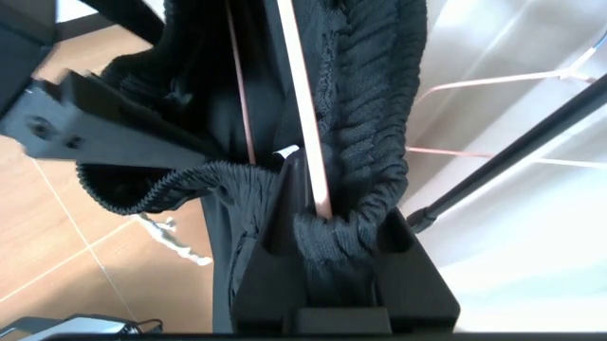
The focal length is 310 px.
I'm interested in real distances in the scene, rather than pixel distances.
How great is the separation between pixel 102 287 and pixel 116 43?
1.179 meters

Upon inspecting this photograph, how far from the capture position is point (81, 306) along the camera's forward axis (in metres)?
0.994

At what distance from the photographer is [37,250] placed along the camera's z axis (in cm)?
104.3

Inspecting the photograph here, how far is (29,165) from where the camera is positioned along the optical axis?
3.839 feet

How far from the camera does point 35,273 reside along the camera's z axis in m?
1.011

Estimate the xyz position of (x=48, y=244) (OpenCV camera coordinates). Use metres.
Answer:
(-0.876, 0.255, 1.057)

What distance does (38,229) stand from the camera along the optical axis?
107.3 cm

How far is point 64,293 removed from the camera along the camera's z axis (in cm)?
100.2

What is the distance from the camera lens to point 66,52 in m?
1.448

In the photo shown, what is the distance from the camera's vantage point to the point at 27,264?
1.018 metres

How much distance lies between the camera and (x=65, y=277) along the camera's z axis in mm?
1024

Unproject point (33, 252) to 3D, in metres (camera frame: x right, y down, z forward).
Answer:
(-0.911, 0.277, 1.037)

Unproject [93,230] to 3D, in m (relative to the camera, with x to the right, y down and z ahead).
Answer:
(-0.755, 0.216, 1.110)
